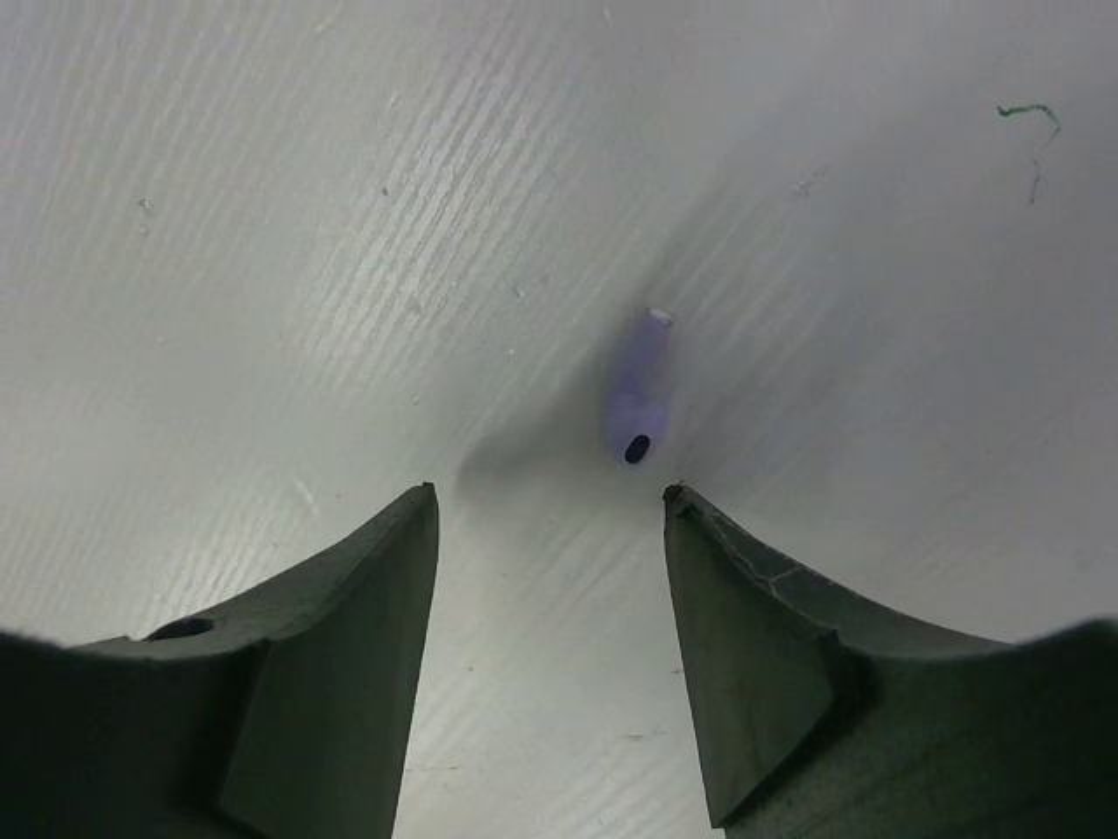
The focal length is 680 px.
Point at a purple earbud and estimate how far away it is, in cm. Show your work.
Pixel: (634, 411)
Opposite edges: (635, 464), (639, 322)
Apparent size = √((639 − 635)² + (464 − 322)²) = 142 px
Real size ≈ 3.0 cm
Depth = focal length × real size / apparent size = 680 × 3.0 / 142 = 14.4 cm
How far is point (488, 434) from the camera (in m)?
0.156
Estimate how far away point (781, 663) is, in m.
0.072
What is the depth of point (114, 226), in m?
0.154
